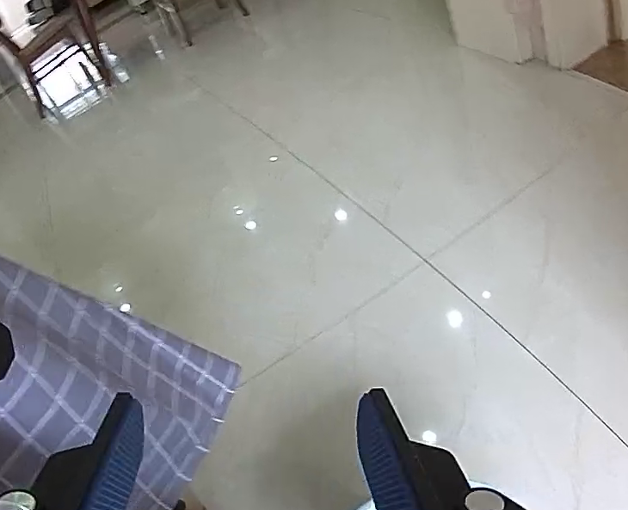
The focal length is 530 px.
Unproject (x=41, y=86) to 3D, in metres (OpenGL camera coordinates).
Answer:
(-1.852, 1.192, -3.202)

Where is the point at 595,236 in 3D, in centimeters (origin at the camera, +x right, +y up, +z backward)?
(57.2, 4.1, -96.8)

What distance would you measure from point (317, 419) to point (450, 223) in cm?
51.0

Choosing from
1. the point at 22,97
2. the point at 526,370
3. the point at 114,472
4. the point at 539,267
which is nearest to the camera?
the point at 114,472

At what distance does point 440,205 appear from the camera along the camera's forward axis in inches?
46.23

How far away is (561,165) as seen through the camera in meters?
1.133

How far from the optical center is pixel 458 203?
1.160m

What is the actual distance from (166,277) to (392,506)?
50.52 inches

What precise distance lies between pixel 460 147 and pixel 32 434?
3.927ft

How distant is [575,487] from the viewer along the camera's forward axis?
2.173 ft

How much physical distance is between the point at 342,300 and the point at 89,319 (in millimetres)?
676

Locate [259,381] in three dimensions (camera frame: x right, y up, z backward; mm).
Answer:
(-102, -240, -989)

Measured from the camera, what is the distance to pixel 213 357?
577 mm

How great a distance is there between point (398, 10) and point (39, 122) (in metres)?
2.108

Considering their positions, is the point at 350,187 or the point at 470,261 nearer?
the point at 470,261

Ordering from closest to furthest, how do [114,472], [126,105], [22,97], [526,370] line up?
[114,472] < [526,370] < [126,105] < [22,97]

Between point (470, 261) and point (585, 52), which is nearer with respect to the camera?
point (470, 261)

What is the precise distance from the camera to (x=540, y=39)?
4.615 feet

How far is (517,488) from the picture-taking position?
2.281 ft

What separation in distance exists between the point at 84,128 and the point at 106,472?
8.447 feet

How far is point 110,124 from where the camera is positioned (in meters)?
2.247

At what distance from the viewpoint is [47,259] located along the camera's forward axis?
1592mm

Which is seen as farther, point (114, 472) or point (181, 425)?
point (181, 425)
